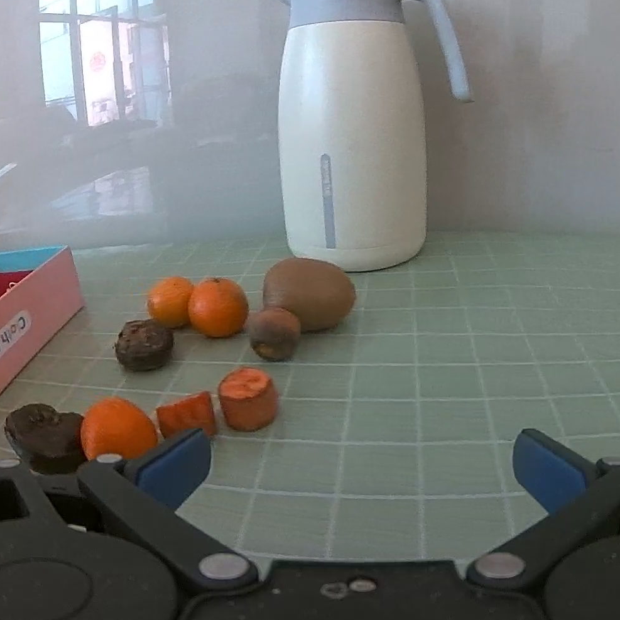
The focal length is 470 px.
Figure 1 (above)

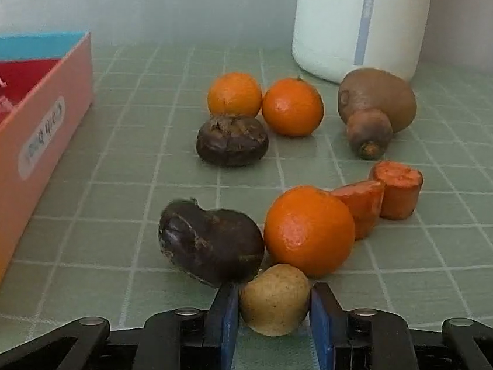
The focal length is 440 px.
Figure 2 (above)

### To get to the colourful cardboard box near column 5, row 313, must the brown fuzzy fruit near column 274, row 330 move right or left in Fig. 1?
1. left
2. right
1

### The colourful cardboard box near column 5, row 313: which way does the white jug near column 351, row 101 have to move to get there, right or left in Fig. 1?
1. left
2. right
1

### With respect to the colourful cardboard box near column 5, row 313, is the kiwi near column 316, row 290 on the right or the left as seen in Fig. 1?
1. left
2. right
2

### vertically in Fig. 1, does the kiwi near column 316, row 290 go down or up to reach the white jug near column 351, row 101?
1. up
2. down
1

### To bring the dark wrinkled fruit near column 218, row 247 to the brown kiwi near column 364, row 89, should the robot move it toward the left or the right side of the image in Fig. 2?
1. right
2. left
1

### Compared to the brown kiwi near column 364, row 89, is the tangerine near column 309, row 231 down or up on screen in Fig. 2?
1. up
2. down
2

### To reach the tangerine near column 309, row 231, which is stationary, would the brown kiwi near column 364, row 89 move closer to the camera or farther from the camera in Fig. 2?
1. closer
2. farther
1

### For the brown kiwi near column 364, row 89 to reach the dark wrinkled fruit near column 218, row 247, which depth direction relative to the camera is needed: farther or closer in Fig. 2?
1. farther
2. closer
2

